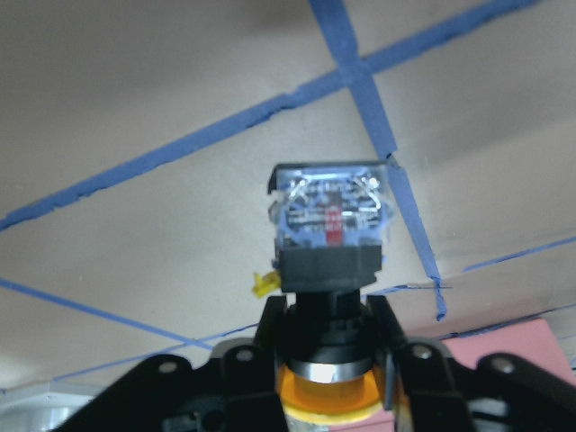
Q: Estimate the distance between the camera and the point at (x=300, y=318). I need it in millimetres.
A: Along the camera's viewing axis, the point at (x=300, y=318) is 130 mm out.
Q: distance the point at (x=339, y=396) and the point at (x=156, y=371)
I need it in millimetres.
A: The point at (x=156, y=371) lies at a distance from the point at (x=339, y=396) of about 57 mm.
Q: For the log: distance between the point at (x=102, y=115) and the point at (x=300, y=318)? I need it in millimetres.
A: The distance separating the point at (x=102, y=115) and the point at (x=300, y=318) is roughly 104 mm.
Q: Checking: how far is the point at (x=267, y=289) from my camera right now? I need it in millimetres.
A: The point at (x=267, y=289) appears at a camera distance of 131 mm.
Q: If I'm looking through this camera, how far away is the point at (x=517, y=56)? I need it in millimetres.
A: The camera sees the point at (x=517, y=56) at a depth of 161 mm.
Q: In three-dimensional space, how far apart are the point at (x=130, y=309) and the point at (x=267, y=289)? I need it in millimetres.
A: The real-world distance between the point at (x=130, y=309) and the point at (x=267, y=289) is approximately 225 mm.
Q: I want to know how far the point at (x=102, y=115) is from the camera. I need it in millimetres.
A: The point at (x=102, y=115) is at a depth of 157 mm.
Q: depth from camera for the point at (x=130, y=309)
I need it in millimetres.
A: The distance from the camera to the point at (x=130, y=309) is 318 mm.
